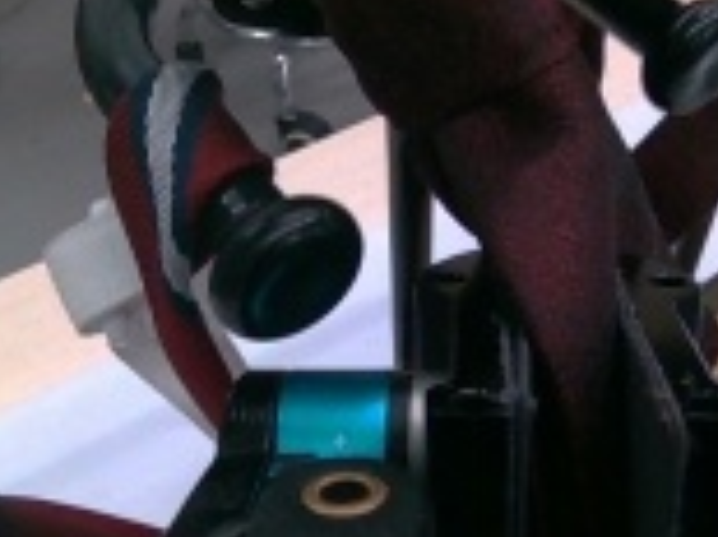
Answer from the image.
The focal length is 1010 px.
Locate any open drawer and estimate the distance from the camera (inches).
not found
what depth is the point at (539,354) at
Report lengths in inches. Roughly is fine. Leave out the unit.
3
